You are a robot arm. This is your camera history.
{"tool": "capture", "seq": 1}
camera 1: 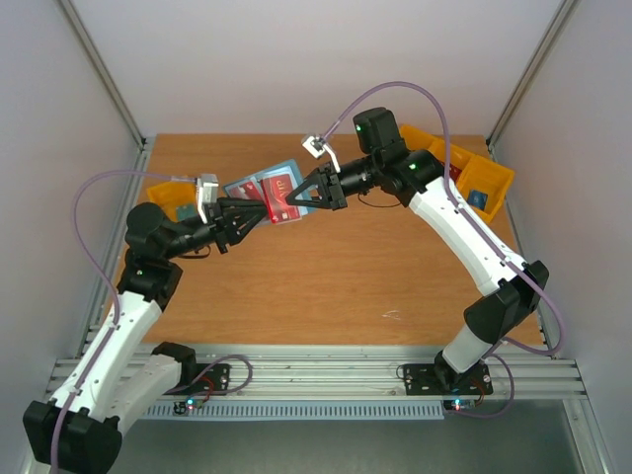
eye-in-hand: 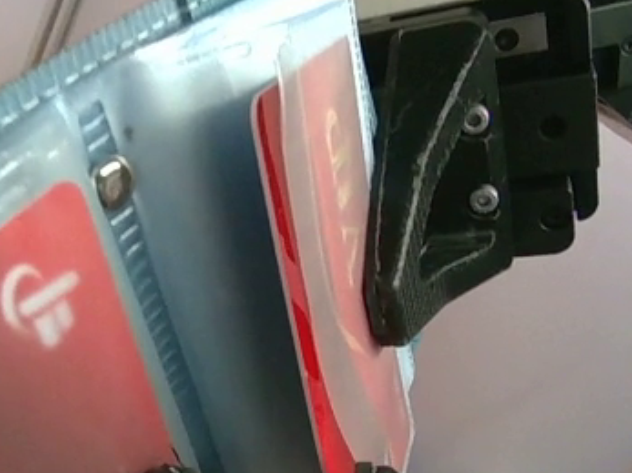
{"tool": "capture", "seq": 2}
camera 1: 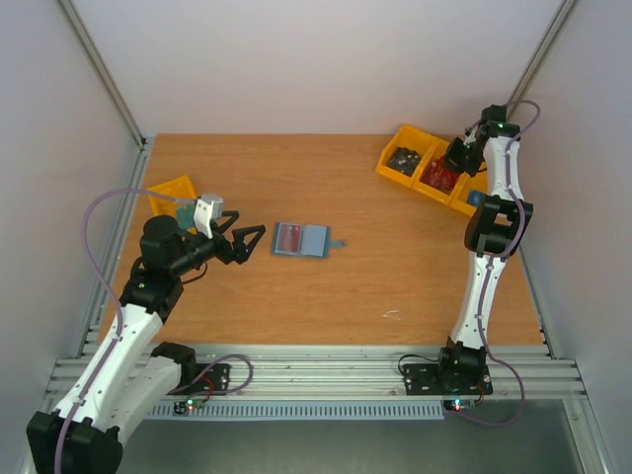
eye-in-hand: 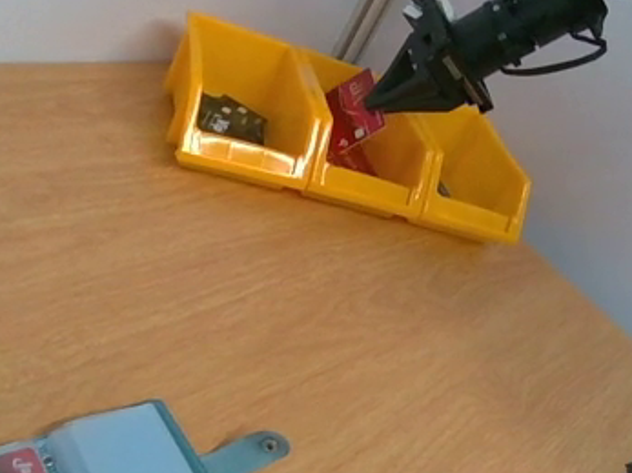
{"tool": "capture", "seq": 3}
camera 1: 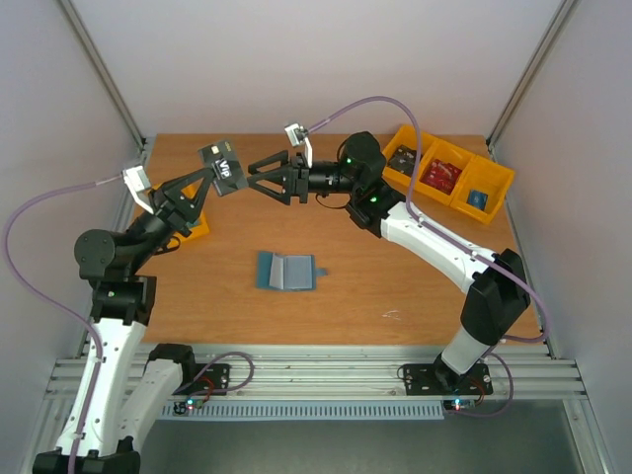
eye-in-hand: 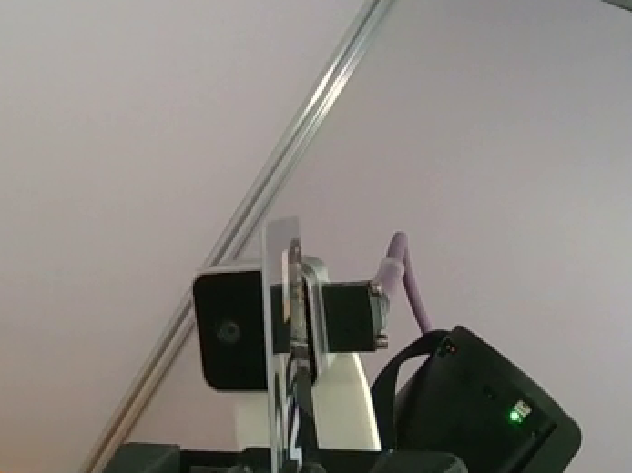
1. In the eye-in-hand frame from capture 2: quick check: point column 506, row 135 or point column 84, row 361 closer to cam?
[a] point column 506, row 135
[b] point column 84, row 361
[b]
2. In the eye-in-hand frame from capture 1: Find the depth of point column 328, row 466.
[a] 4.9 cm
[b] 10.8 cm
[b]
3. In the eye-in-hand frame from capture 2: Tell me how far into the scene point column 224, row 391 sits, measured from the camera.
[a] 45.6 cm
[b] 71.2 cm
[a]
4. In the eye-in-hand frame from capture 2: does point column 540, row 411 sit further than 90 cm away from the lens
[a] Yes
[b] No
[b]
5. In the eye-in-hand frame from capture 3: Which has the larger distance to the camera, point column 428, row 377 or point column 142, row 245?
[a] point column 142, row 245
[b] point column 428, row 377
[a]
